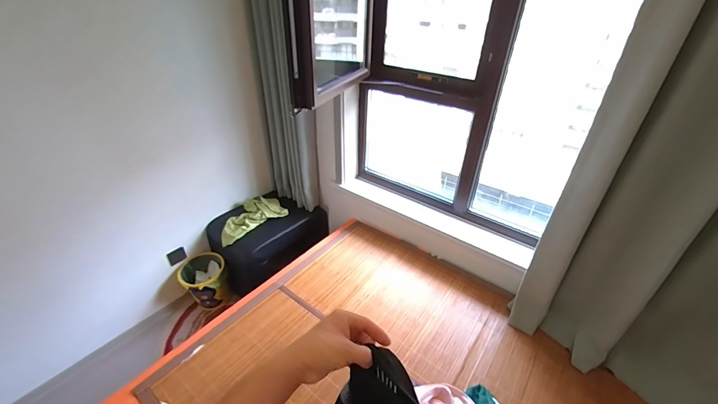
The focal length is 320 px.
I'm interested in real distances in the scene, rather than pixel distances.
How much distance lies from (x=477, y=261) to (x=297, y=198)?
110.6 cm

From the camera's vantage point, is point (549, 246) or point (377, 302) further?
point (377, 302)

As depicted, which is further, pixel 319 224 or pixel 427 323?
pixel 319 224

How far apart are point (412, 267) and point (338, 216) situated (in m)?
0.720

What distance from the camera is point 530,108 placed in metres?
1.810

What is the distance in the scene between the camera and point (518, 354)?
3.959ft

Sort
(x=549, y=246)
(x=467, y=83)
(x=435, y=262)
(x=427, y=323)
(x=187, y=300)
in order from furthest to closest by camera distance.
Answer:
(x=187, y=300) > (x=435, y=262) > (x=467, y=83) > (x=427, y=323) > (x=549, y=246)

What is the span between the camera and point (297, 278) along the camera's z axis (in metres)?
1.456

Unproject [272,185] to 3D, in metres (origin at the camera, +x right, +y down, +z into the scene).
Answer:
(-0.608, -0.116, 2.264)

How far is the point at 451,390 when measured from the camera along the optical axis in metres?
0.932

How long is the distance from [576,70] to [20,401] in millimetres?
3002

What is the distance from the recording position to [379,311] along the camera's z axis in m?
1.341

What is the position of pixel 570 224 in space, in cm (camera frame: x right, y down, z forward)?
(69.6, 7.4, 106.0)

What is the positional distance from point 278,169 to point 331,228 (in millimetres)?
524

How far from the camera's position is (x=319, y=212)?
203.1 centimetres

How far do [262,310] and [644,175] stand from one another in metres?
1.344

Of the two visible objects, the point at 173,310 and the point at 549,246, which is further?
the point at 173,310

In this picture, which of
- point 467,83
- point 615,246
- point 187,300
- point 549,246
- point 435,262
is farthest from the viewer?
point 187,300

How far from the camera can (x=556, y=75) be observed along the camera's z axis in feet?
5.553

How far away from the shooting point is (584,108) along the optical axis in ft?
5.613

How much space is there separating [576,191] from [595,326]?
0.482 meters

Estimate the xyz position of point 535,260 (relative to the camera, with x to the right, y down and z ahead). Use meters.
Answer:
(0.652, 0.216, 1.189)

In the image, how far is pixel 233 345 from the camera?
1.176 m
